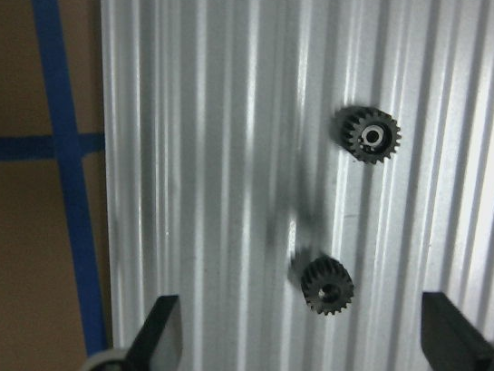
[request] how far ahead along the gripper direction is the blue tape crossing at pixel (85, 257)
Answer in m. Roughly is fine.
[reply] 0.03 meters
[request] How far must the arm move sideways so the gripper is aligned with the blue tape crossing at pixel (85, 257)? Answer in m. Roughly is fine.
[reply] 0.09 meters to the left
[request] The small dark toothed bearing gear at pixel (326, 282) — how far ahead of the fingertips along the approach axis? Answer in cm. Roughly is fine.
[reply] 2 centimeters
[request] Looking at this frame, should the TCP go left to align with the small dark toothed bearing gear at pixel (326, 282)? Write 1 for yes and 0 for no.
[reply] 0
